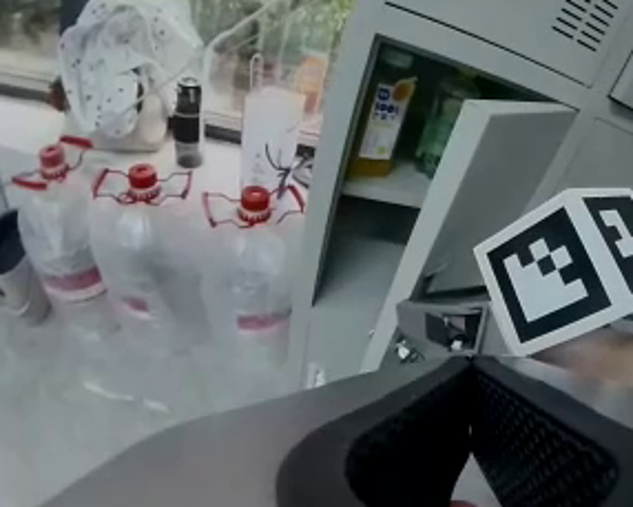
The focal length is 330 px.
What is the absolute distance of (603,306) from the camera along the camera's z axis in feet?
0.345

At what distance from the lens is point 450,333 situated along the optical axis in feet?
0.701

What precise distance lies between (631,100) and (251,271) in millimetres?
749

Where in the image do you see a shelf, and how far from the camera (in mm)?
[397, 122], 426 mm

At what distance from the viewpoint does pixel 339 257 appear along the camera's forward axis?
2.119 ft

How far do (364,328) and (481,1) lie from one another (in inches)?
20.69

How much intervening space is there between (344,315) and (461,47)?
0.445 metres

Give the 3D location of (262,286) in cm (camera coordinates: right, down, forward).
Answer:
(-11.7, 7.1, 77.9)

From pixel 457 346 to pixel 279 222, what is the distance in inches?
23.98

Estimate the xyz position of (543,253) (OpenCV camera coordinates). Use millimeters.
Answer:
(102, 3, 131)

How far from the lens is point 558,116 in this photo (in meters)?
0.277

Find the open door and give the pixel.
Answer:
[499,184]

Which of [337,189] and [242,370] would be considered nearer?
[337,189]

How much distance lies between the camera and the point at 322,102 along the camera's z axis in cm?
112.2

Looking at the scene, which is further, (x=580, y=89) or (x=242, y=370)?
(x=242, y=370)

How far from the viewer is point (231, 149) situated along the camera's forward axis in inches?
43.78

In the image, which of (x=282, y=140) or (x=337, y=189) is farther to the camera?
(x=282, y=140)

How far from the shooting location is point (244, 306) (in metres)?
0.836

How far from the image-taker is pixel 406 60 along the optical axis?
37.7cm
